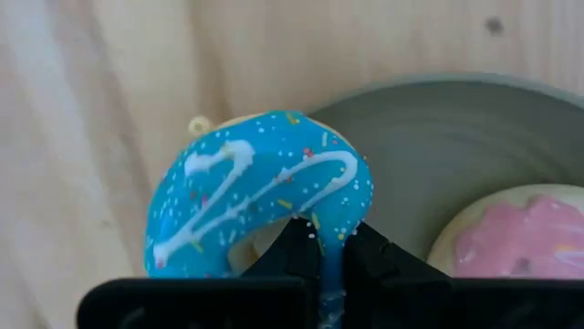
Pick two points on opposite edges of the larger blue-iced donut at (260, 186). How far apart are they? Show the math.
True size ≈ 5.8 cm
Opposite edges: (165, 176), (353, 233)
Size in pixels = sqrt((353 - 165)^2 + (233 - 176)^2) = 196 px
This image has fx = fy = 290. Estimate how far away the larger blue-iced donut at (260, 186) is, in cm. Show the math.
Depth = focal length * true size / size in pixels = 290 * 5.8 / 196 = 8.6 cm
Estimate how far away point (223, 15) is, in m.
0.110
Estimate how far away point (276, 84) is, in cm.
11.6
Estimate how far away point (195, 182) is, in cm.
8.3
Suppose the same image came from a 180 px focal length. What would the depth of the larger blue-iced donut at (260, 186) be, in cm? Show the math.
Depth = focal length * true size / size in pixels = 180 * 5.8 / 196 = 5.3 cm
